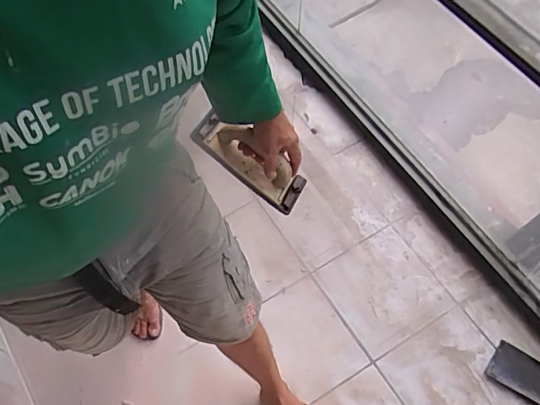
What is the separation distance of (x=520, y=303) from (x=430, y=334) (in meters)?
0.266

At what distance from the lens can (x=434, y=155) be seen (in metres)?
1.642

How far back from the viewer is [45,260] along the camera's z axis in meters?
0.359

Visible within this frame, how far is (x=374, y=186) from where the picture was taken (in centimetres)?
156.1

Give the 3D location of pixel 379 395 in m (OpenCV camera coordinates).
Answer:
(0.296, 0.525, 1.207)

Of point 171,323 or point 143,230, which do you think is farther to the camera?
point 171,323

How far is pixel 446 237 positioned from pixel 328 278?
40.9 cm

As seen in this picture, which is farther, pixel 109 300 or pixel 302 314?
pixel 302 314

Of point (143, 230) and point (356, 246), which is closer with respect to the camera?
point (143, 230)

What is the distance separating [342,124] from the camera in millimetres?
1691

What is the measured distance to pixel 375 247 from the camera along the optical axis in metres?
1.444

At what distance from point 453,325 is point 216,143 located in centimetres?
93.3

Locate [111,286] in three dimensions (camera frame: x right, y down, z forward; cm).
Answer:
(-20.8, 11.2, 57.0)

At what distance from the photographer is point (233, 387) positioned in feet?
3.939

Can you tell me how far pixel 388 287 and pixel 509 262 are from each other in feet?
1.148

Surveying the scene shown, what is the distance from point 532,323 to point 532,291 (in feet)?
0.292

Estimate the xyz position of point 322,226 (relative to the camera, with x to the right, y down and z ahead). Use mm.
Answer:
(168, 81, 1467)

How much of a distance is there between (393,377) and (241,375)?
0.422 metres

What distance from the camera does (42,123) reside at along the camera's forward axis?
0.240 metres

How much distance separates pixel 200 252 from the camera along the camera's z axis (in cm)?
65.8

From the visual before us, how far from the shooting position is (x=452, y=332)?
4.302 feet

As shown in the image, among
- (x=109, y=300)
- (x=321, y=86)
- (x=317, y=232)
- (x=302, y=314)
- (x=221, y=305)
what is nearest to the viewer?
(x=109, y=300)

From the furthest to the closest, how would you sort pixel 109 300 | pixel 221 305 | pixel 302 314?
pixel 302 314 > pixel 221 305 > pixel 109 300
